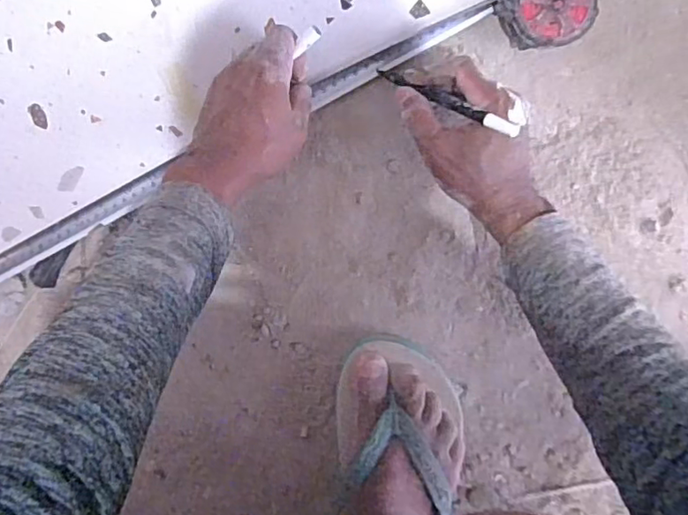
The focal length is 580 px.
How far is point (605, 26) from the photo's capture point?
0.501 metres

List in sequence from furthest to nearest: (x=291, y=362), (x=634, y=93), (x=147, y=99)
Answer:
1. (x=291, y=362)
2. (x=634, y=93)
3. (x=147, y=99)

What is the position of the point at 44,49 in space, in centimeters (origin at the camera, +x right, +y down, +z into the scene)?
(-25.4, -17.5, 44.0)

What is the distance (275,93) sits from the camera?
39.9 centimetres

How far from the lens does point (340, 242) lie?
0.545m

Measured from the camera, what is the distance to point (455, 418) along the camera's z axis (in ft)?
1.870

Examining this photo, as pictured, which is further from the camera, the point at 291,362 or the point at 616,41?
the point at 291,362

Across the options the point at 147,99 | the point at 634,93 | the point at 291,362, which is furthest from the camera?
the point at 291,362

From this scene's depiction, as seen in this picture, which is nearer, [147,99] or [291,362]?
[147,99]

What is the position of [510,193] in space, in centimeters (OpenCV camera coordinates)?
(11.4, -5.0, 43.6)

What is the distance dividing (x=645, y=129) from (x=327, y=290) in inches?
11.96

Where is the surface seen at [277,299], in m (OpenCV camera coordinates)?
(-0.066, 0.035, 0.556)

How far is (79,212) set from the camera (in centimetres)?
49.3

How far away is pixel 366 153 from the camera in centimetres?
52.0

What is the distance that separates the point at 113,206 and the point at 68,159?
5.8 cm

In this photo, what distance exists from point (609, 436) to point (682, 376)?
0.058m

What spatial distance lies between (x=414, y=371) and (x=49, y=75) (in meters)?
0.413

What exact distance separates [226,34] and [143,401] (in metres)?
0.295

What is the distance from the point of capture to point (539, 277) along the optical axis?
1.433 feet

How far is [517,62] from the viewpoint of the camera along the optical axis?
503 mm

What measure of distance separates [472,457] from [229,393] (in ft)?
0.758

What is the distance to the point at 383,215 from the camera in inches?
21.24
